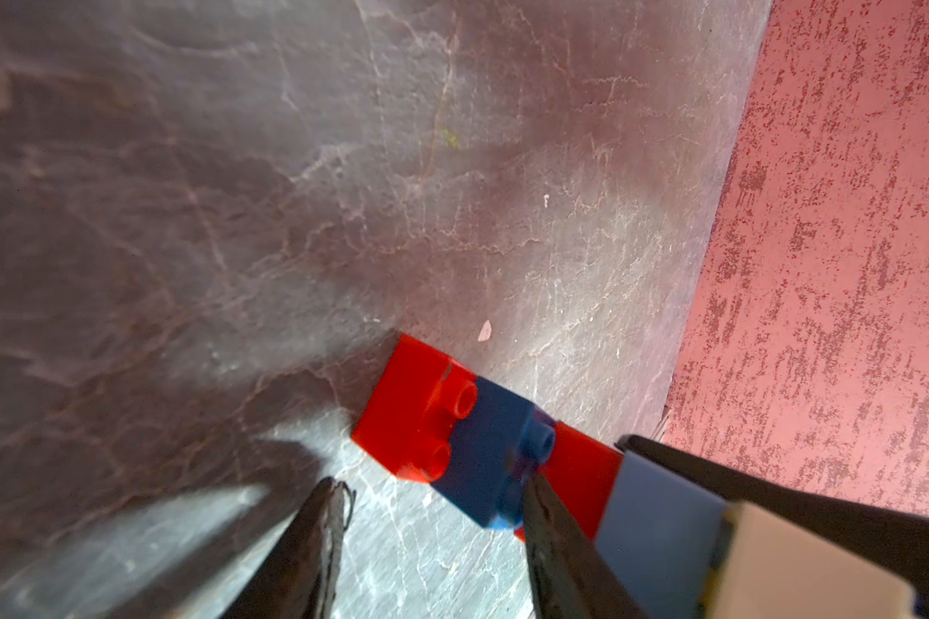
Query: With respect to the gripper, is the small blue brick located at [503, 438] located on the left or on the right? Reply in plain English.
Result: To line up with the small blue brick located at [503, 438], the gripper must shift right.
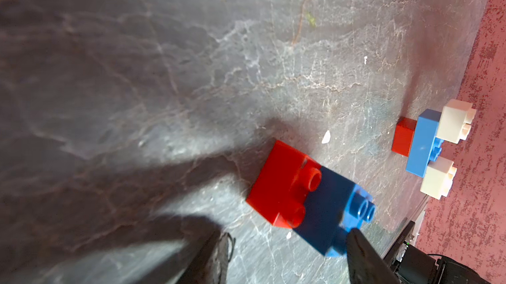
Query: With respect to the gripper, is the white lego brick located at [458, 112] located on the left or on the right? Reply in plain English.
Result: To line up with the white lego brick located at [458, 112], the gripper must shift right.
